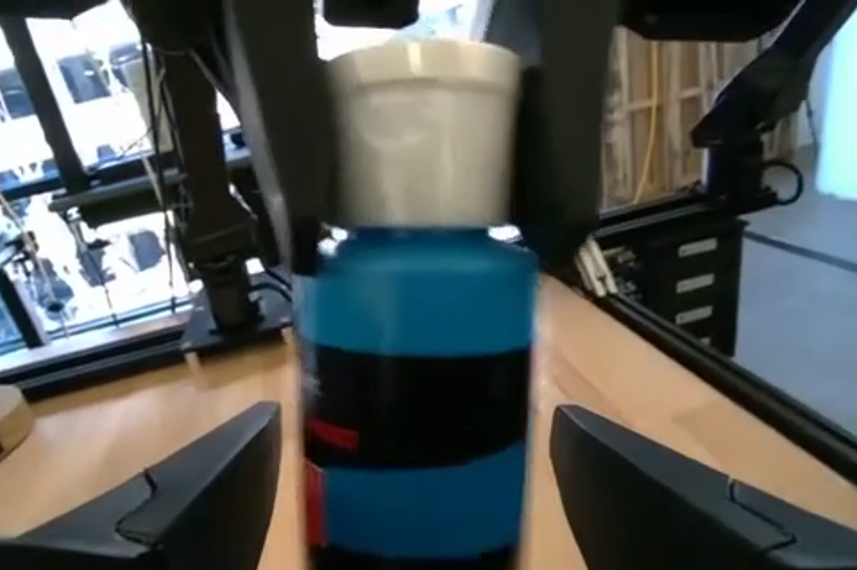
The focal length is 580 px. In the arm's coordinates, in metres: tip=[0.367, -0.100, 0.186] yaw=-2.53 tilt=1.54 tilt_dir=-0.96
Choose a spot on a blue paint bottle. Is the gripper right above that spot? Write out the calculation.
Blue paint bottle: pixel (414, 411)
Where the gripper would land: below the image
Error right in the image ≈ 0.000 m
Error up in the image ≈ -0.031 m (as if seen from straight overhead; perspective puts the point's pixel above the landing spot)
Image right, in the arm's axes = (cos(yaw), sin(yaw)) = (cos(-2.53), sin(-2.53)) = (-0.819, -0.574)
Image up, in the arm's axes = (-sin(yaw), cos(yaw)) = (0.574, -0.819)
Move = error right × image right + error up × image up = 0.000 × (-0.819, -0.574) + (-0.031) × (0.574, -0.819) = (-0.018, 0.025) m
Goal = tip + move = (0.367, -0.100) + (-0.018, 0.025) = (0.349, -0.075) m
Length of the move = √((-0.018)² + 0.025²) = 0.031 m
Lined up (within 0.02 m)? 0.031 ≥ 0.02, so no
